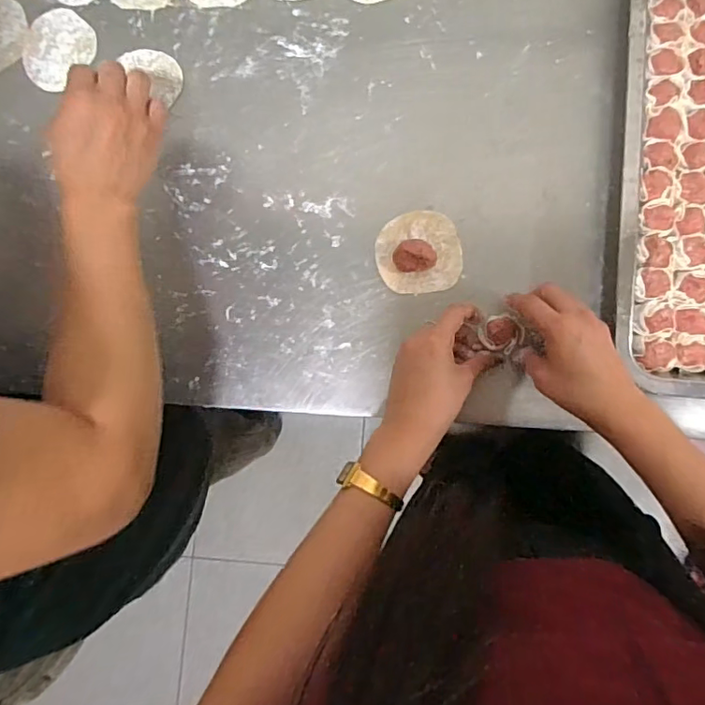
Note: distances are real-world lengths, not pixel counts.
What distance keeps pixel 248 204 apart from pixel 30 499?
0.323m

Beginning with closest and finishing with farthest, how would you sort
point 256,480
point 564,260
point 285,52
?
point 564,260 < point 285,52 < point 256,480

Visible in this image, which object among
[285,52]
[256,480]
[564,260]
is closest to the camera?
[564,260]

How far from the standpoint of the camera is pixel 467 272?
0.488m

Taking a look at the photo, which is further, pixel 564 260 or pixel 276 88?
pixel 276 88

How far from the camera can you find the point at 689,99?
1.378ft

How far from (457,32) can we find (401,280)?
0.258 metres

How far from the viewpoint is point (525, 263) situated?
1.569ft

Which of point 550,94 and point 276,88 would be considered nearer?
point 550,94

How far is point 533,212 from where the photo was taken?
0.476 m

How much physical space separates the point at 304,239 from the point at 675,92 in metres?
0.371

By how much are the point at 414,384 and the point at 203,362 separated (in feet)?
0.740

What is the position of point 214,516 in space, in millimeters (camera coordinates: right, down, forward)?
(-316, 379, 1355)

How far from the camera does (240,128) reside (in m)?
0.535

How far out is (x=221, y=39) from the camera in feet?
1.772

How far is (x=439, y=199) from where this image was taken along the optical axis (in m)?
0.495

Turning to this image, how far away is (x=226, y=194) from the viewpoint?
53.9 centimetres

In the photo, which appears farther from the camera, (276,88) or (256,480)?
(256,480)

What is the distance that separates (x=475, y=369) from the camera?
0.448m

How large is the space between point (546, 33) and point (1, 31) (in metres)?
0.574

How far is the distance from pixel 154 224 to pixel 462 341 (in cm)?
33.4

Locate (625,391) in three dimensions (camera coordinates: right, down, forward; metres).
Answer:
(0.199, 0.028, 0.365)

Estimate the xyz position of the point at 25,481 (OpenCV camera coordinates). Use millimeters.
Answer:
(-168, 65, 309)
